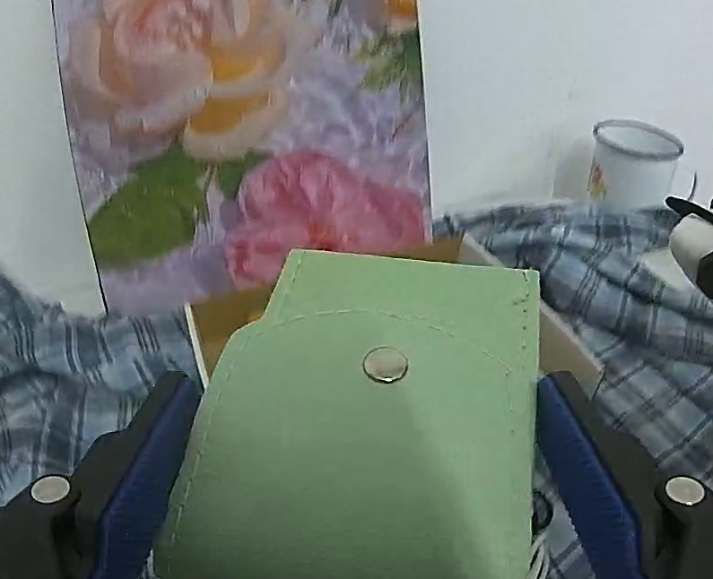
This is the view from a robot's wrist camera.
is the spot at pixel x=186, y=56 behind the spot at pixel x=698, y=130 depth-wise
No.

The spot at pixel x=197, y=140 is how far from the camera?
40.2 cm.

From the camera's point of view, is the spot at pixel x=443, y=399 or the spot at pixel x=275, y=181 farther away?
The spot at pixel x=275, y=181.

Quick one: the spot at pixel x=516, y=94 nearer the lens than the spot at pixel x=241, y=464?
No.

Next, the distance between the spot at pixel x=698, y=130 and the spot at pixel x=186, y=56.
73.4 cm.

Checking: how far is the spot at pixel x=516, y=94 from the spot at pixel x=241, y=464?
54.8 cm.

